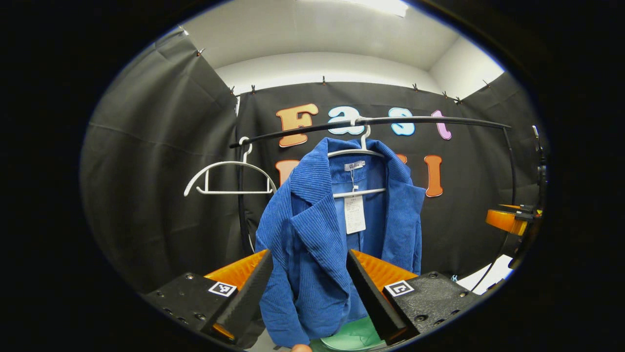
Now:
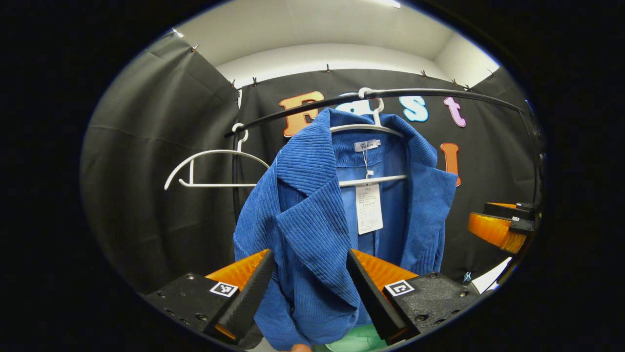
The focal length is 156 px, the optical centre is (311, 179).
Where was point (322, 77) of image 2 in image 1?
[318, 89]
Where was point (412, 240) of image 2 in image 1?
[389, 240]
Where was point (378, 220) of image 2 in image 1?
[361, 223]
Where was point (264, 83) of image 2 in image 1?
[263, 92]
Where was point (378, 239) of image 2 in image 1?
[362, 238]
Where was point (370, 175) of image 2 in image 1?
[356, 189]
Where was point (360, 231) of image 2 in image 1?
[348, 231]
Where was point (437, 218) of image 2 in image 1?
[408, 222]
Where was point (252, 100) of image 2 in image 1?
[250, 109]
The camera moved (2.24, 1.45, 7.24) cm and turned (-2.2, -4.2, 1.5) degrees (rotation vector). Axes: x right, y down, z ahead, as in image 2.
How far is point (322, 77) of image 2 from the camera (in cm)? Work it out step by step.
Same point in image 1: (318, 89)
Lens distortion: too large to triangulate
Depth by eye ≈ 85.3 cm
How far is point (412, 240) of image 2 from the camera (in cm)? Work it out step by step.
Same point in image 1: (389, 240)
Lens distortion: too large to triangulate
Depth by eye ≈ 19.8 cm
